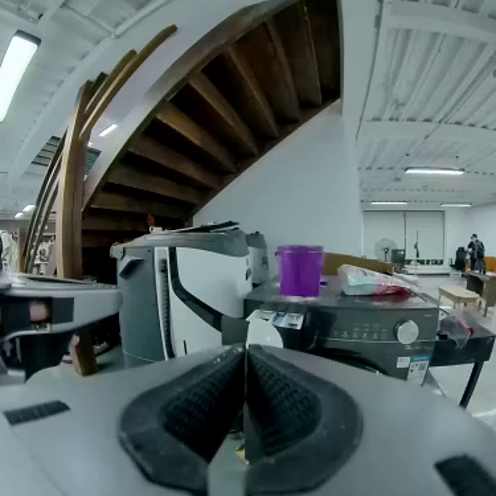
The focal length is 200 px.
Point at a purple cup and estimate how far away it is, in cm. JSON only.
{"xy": [299, 271], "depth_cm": 63.5}
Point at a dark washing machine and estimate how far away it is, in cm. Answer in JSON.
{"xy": [371, 332], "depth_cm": 48.2}
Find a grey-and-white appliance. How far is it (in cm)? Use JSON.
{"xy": [177, 295], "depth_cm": 84.5}
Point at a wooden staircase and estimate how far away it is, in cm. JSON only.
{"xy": [222, 105], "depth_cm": 124.2}
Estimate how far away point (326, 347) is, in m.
0.53
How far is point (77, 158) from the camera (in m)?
1.13
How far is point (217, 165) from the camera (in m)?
1.88
